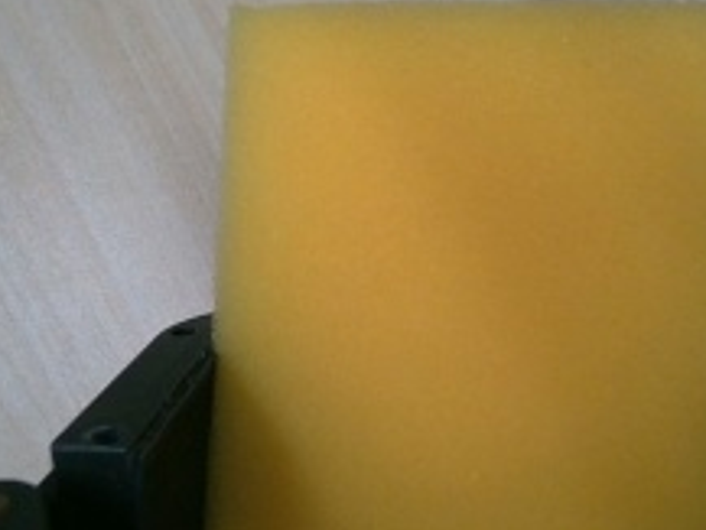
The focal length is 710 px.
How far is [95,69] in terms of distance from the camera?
6.38 inches

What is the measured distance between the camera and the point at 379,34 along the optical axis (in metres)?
0.083

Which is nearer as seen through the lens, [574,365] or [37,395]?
[574,365]

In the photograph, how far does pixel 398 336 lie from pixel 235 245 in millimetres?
22

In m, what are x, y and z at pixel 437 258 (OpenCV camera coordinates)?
(0.010, -0.001, 0.079)

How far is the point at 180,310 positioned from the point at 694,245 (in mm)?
102

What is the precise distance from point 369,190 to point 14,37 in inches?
4.82

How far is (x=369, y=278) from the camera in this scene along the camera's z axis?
79mm

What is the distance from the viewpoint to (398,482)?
76 mm

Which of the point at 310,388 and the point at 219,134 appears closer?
the point at 310,388

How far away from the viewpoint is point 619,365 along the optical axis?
7.6 centimetres

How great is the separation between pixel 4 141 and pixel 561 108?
12.8cm

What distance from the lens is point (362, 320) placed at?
79 millimetres

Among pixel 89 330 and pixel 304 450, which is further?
pixel 89 330

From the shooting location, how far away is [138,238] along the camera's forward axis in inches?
5.99

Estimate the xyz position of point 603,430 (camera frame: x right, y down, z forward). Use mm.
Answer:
(28, 18, 75)

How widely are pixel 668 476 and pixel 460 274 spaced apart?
0.032 meters

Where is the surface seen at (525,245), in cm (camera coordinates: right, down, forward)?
(1.9, -0.2, 7.8)

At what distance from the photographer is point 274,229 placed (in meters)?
0.083

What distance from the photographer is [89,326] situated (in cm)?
14.9

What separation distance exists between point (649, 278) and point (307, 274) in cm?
3.8
